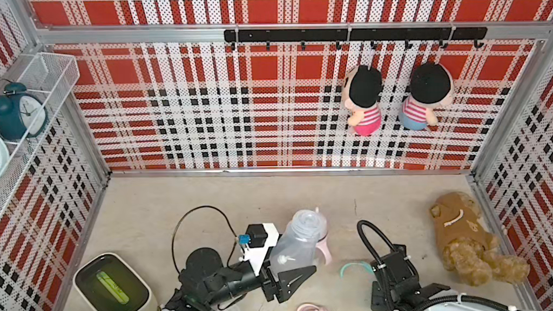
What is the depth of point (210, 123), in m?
1.156
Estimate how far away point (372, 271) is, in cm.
76.9
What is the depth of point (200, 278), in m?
0.612
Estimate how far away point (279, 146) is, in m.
1.240
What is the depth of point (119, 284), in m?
0.924
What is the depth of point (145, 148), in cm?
123.2
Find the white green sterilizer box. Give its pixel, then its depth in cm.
(115, 292), 91.6 cm
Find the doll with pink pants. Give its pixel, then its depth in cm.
(362, 90), 96.0 cm
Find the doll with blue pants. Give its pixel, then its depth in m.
(432, 85), 0.939 m
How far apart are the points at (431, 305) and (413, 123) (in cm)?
56.1
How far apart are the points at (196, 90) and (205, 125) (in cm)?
12.4
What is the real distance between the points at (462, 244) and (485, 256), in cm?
6.1
